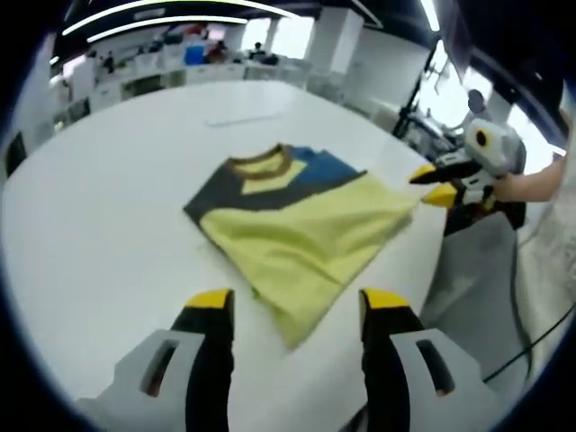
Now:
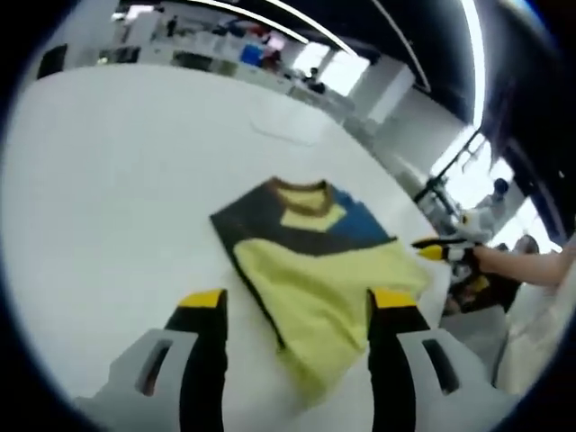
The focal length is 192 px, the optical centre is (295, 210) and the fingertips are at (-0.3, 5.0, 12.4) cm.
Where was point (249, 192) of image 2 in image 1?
[211, 177]
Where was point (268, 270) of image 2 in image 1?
[229, 230]
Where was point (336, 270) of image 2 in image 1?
[300, 215]
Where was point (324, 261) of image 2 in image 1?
[287, 211]
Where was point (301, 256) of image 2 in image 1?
[262, 212]
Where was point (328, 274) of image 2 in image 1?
[292, 221]
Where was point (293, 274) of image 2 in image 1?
[256, 229]
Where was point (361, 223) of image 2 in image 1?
[325, 168]
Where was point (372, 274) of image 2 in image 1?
[341, 209]
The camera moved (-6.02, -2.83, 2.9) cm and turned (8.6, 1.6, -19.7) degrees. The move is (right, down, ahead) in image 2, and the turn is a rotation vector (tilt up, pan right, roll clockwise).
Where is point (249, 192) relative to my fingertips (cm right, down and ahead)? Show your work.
In image 1: (211, 177)
Lens distortion: too large to triangulate
Depth ≈ 24.4 cm
Right of the camera = (x − centre x) × depth ÷ focal length = (249 − 295) × 24.4 ÷ 192 = -5.8 cm
Down from the camera = (y − centre y) × depth ÷ focal length = (192 − 210) × 24.4 ÷ 192 = -2.3 cm
Offset = (right, down, depth) − fingertips = (-5.8, -2.3, 24.4) − (-0.3, 5.0, 12.4) = (-5.5, -7.3, 12.0) cm
Would closing now pinch that exact spot? no
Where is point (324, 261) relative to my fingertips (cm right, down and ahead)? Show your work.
In image 1: (287, 211)
Lens distortion: small
With the camera's turn undone = (287, 211) rotated by (-8.6, -1.6, 19.7) degrees = (277, 236)
Shift in x = 277 − 324 = -47 px
Pixels from centre = 277 − 295 = -18 px
Depth = (focal length × move right − pixels from centre × move ahead) ÷ shift = (192 × (-6.02) − (-18) × 2.9) ÷ (-47) = (-1155.84 − (-52.2)) ÷ (-47) = -1103.64 ÷ (-47) = 23.5 cm
Right of the camera ≈ 3.7 cm
Down from the camera ≈ 6.4 cm
Offset = (right, down, depth) − fingertips = (3.7, 6.4, 23.5) − (-0.3, 5.0, 12.4) = (4.0, 1.4, 11.1) cm
Would closing now pinch that exact spot? no
